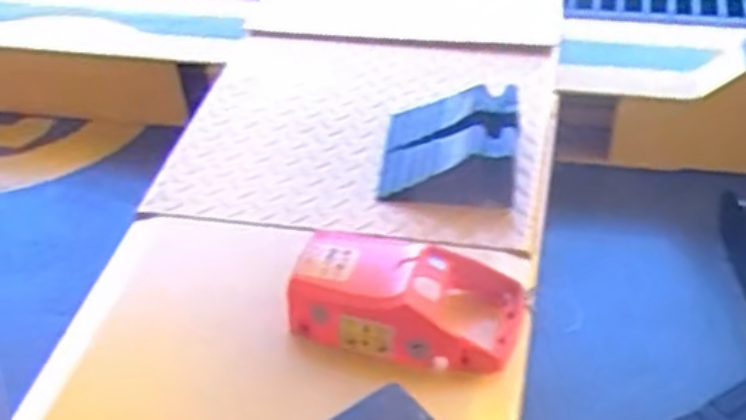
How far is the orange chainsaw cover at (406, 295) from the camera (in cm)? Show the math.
Edges: (288, 278), (522, 328)
Physical size ≈ 25.6 cm
Size in the image = √((522 − 288)² + (328 − 278)²) = 239 px
Focal length ≈ 870 px
Distance from the camera = focal length × physical size / size in the image = 870 × 25.6 / 239 = 93.2 cm
